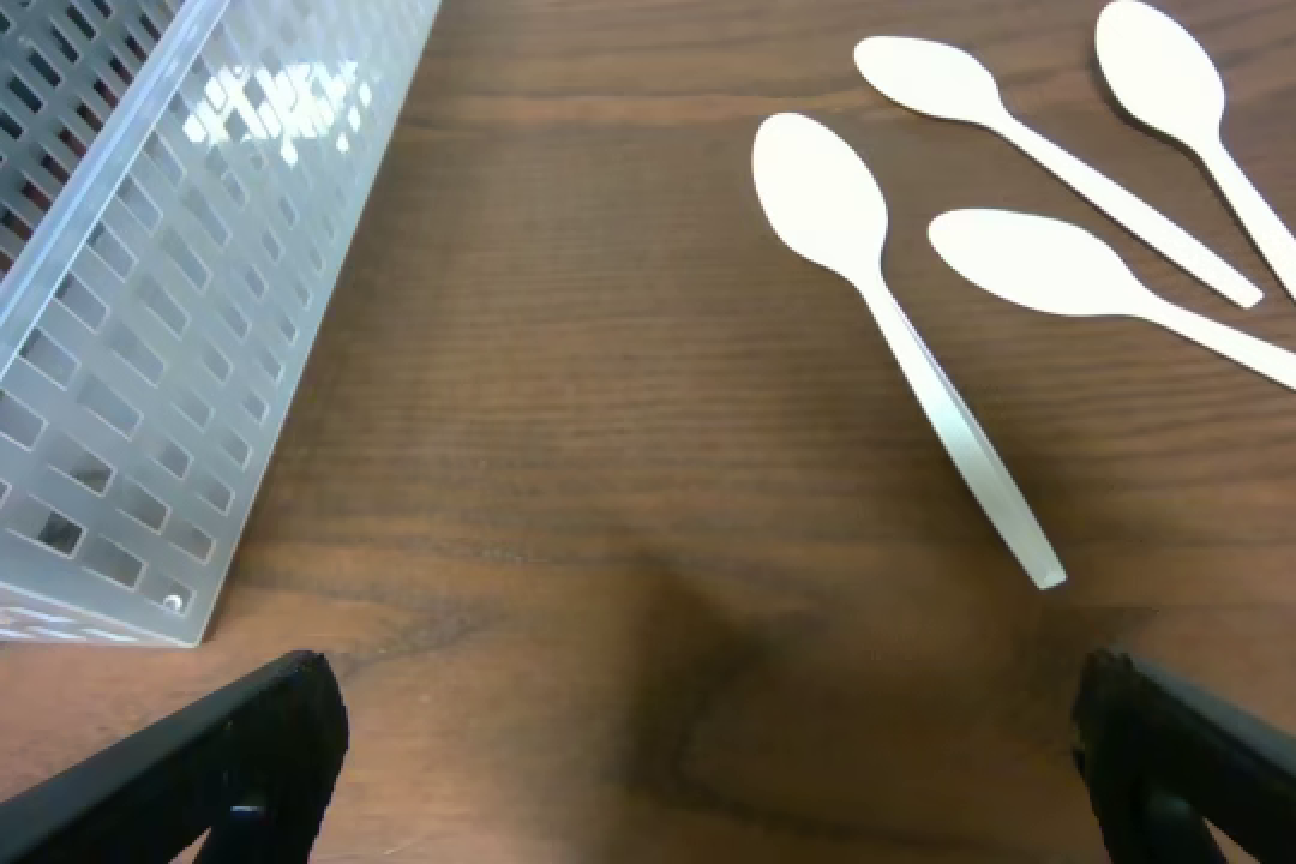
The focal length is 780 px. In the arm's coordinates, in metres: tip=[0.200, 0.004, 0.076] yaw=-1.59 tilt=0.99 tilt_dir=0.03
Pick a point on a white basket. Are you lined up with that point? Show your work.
White basket: pixel (138, 260)
Spot straight below the gripper: (721, 802)
Error right in the image ≈ -0.126 m
Error up in the image ≈ 0.100 m
Image right, in the arm's axes = (cos(yaw), sin(yaw)) = (cos(-1.59), sin(-1.59)) = (-0.019, -1.000)
Image up, in the arm's axes = (-sin(yaw), cos(yaw)) = (1.000, -0.019)
Move = error right × image right + error up × image up = -0.126 × (-0.019, -1.000) + 0.100 × (1.000, -0.019) = (0.102, 0.124) m
Target = tip + move = (0.200, 0.004) + (0.102, 0.124) = (0.302, 0.128) m
Length of the move = √(0.102² + 0.124²) = 0.161 m
Lined up (within 0.02 m)? 0.161 ≥ 0.02, so no
